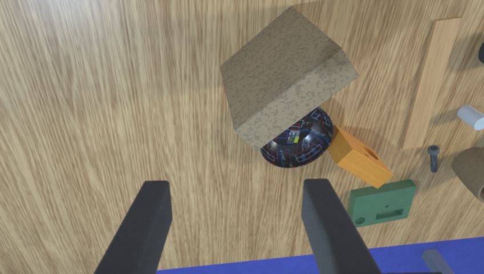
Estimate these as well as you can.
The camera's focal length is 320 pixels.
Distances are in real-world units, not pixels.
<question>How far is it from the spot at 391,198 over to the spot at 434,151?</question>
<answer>Around 10.0 centimeters.</answer>
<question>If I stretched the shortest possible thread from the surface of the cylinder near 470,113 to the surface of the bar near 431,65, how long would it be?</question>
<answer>Around 4.4 centimeters.</answer>
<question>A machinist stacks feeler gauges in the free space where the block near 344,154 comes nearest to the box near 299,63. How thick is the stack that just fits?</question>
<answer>Around 14.1 centimeters.</answer>
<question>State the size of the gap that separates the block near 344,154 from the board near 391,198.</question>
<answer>Around 5.6 centimeters.</answer>
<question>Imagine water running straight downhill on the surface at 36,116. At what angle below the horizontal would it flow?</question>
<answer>Around 0°.</answer>
